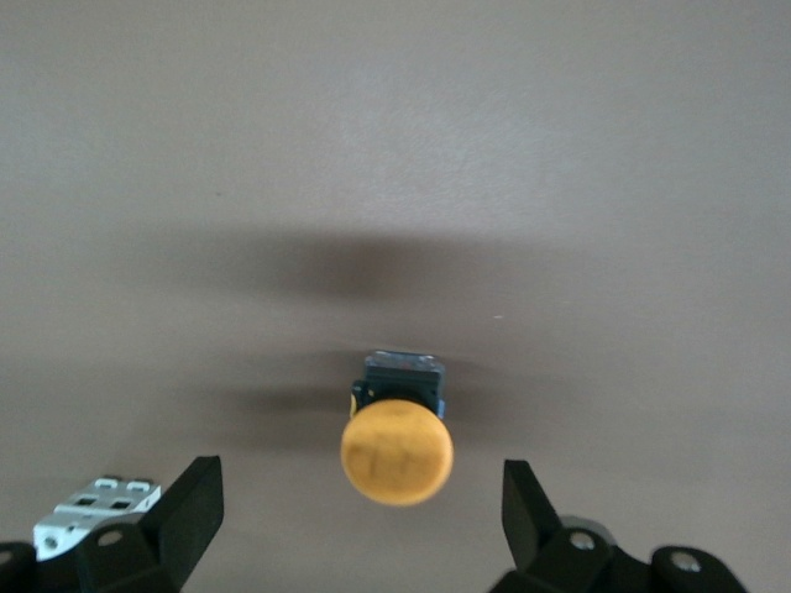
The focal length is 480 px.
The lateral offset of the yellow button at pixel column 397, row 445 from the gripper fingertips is 0.010m right.
